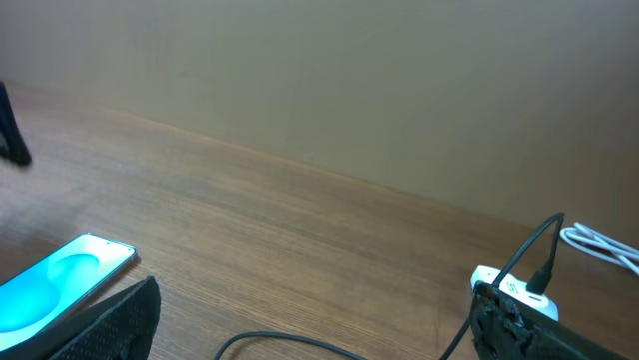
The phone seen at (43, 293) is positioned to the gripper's left.
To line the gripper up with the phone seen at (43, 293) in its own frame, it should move 0.234 m left and 0.131 m down.
